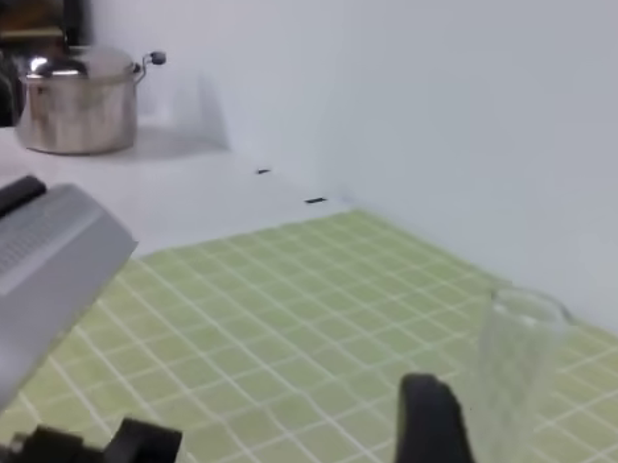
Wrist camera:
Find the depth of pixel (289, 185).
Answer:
Around 123.0 centimeters.
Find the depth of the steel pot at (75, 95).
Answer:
Around 127.0 centimeters.
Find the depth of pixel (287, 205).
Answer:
Around 114.5 centimeters.
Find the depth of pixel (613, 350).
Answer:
Around 78.8 centimeters.
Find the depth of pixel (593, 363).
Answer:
Around 76.2 centimeters.
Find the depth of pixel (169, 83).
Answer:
Around 152.6 centimeters.
